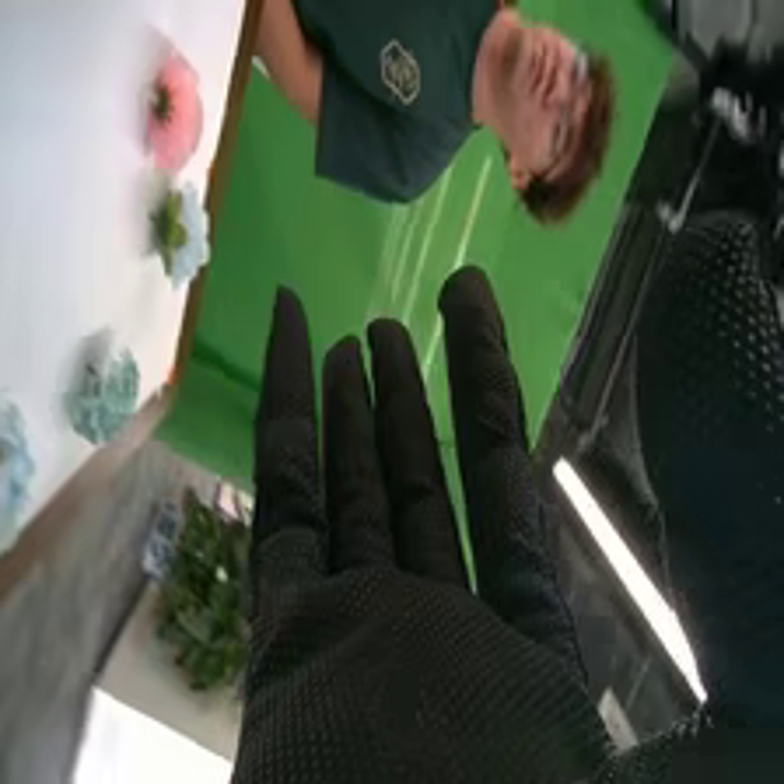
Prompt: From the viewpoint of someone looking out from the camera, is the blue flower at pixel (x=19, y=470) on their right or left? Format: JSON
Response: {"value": "left"}

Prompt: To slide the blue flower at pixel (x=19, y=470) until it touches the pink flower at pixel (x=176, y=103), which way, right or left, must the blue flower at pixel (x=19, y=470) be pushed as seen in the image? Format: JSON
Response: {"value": "right"}

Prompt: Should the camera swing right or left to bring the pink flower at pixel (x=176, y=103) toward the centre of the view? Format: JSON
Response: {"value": "left"}

